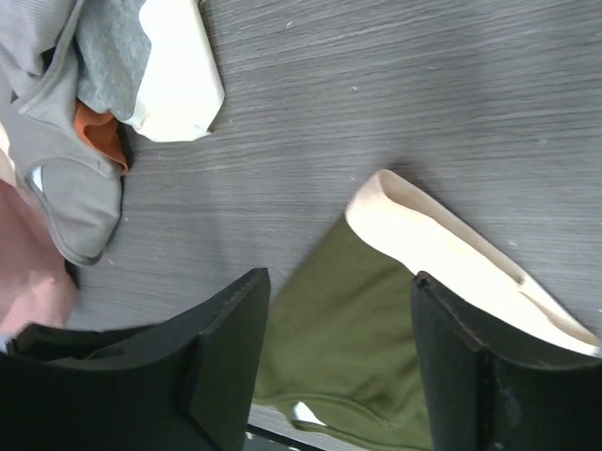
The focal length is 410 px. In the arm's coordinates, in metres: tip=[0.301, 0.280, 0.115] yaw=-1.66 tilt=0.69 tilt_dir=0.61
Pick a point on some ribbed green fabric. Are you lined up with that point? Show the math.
Ribbed green fabric: pixel (337, 365)
Spot straight below the gripper: (412, 214)
Offset right in the image ≈ -0.057 m
Offset up in the image ≈ -0.135 m
Image right, in the arm's axes = (cos(yaw), sin(yaw)) = (cos(-1.66), sin(-1.66)) = (-0.089, -0.996)
Image up, in the arm's axes = (-sin(yaw), cos(yaw)) = (0.996, -0.089)
Move = offset right × image right + offset up × image up = -0.057 × (-0.089, -0.996) + (-0.135) × (0.996, -0.089) = (-0.129, 0.069) m
Goal = tip + move = (0.301, 0.280) + (-0.129, 0.069) = (0.172, 0.349) m
Length of the move = √((-0.129)² + 0.069²) = 0.146 m
Lined up (within 0.02 m)? 0.146 ≥ 0.02, so no
